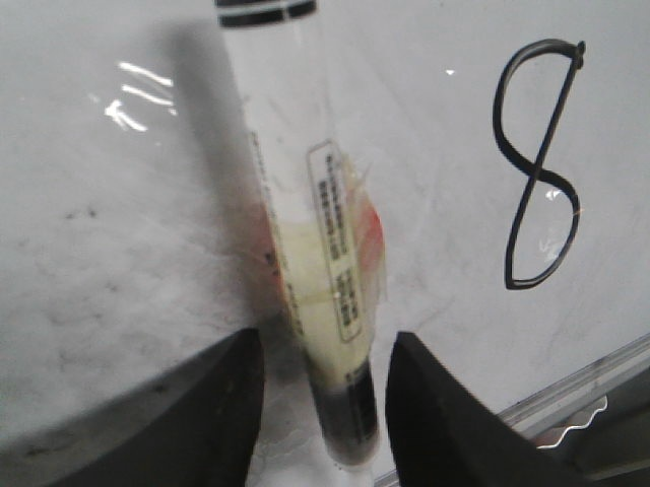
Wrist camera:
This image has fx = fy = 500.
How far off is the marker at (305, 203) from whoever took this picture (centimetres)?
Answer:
9.0 centimetres
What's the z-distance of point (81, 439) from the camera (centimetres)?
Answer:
11.1 centimetres
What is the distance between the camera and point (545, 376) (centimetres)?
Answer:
21.5 centimetres
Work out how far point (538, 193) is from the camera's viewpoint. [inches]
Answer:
6.7 inches
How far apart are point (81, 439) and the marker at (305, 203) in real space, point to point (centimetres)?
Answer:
7.4 centimetres
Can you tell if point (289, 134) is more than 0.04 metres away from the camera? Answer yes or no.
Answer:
Yes
